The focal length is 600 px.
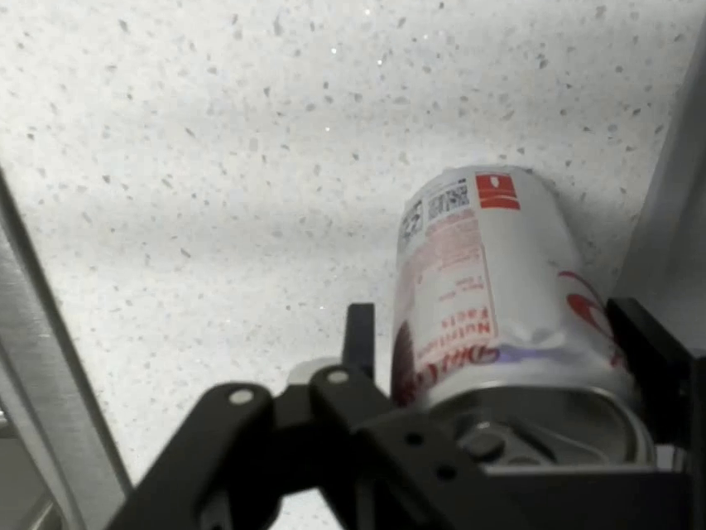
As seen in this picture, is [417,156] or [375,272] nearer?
[417,156]

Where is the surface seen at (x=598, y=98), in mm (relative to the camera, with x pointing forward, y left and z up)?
(185, -76, 52)

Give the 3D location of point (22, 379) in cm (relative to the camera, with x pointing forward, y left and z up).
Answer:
(27.1, 14.4, -5.0)

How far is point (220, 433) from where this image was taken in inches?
4.12

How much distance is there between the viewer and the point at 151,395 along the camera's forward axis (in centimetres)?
27.2

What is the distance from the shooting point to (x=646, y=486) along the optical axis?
8.8cm

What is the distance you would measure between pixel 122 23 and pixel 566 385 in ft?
0.540

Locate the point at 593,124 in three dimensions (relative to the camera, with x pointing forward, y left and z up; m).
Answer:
(0.189, -0.077, 0.045)

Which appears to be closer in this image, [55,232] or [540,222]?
[540,222]

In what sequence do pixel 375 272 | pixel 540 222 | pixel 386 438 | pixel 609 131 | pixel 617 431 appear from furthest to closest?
pixel 375 272, pixel 609 131, pixel 540 222, pixel 617 431, pixel 386 438

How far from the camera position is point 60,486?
316mm

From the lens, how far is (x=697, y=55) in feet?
0.532

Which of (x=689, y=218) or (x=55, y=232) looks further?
(x=55, y=232)

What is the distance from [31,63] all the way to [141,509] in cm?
16.5

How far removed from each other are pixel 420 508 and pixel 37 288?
0.213 meters

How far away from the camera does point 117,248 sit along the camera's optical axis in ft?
0.762

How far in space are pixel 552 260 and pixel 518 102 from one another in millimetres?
63

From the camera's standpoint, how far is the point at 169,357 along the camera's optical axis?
259mm

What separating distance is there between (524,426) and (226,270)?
138 mm

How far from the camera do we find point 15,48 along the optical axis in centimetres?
19.7

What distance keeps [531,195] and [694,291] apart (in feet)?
0.277

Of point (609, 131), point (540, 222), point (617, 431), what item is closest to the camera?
point (617, 431)

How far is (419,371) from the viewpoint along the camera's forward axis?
13.4 centimetres
